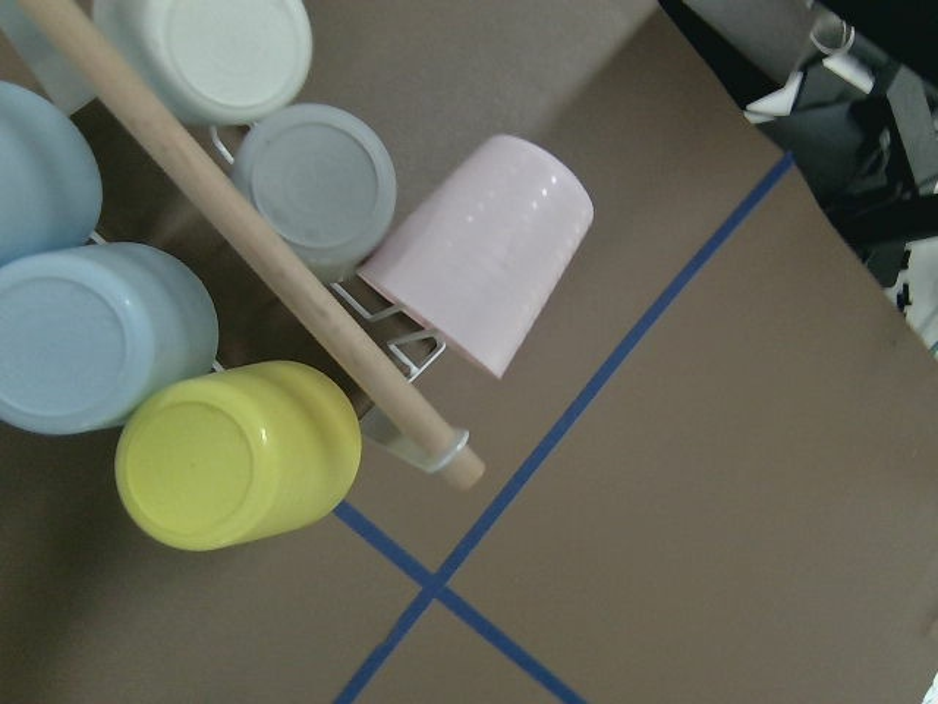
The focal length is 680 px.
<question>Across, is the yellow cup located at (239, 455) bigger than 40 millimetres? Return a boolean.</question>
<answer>true</answer>
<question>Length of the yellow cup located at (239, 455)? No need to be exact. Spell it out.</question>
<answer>ninety-seven millimetres</answer>
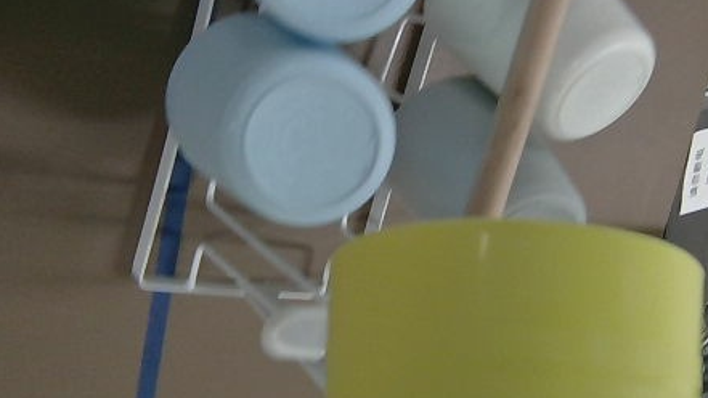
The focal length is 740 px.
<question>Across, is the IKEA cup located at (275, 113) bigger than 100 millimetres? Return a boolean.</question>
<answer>false</answer>
